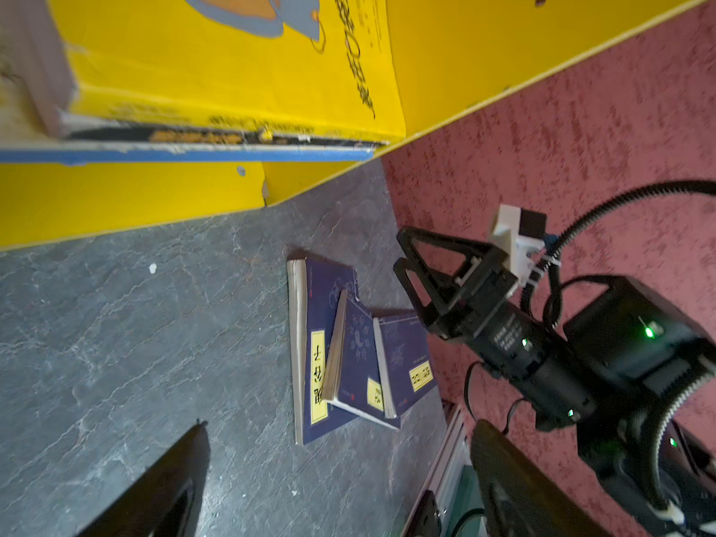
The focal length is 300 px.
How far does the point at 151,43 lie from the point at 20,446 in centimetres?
21.7

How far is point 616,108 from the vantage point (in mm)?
465

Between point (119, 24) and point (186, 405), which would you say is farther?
point (186, 405)

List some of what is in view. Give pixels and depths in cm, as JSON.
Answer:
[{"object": "black book", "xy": [202, 135], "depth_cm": 11.4}]

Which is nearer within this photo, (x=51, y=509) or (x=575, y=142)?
(x=51, y=509)

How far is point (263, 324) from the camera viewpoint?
30.9 cm

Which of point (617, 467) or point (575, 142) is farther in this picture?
point (575, 142)

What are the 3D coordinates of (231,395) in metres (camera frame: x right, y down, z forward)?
(-0.115, 0.107, 0.266)

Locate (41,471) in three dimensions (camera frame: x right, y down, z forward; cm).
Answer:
(-18.5, 11.1, 16.5)

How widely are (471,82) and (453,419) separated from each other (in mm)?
637

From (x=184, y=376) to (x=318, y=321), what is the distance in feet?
0.489

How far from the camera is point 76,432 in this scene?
0.591 feet

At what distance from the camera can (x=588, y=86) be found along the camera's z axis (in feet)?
1.559

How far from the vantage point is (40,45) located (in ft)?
0.233

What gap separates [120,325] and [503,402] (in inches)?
27.02

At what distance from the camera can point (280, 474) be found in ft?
0.966

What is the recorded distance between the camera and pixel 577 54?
0.575ft

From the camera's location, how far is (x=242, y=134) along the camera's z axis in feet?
0.412
